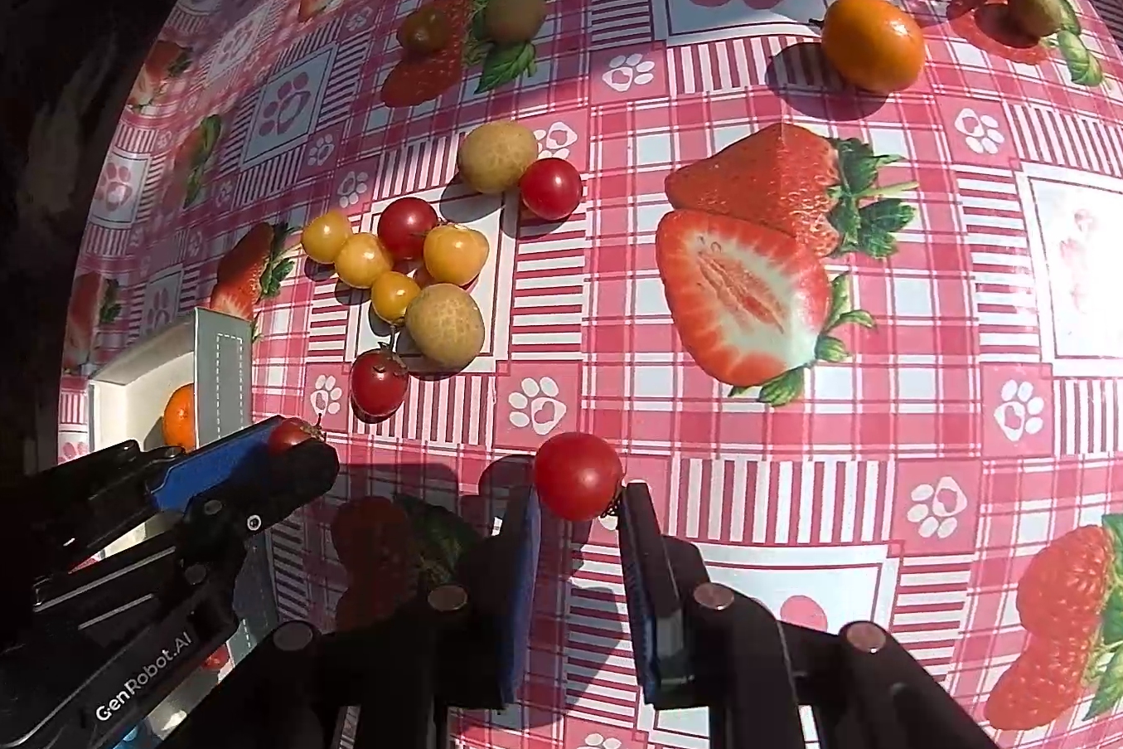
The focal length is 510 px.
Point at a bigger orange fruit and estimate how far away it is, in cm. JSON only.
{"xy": [871, 40], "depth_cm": 10.9}
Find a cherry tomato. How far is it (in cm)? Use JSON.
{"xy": [577, 470], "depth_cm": 11.7}
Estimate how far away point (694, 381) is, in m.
0.147
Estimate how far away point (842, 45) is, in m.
0.119
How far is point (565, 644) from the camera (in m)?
0.152
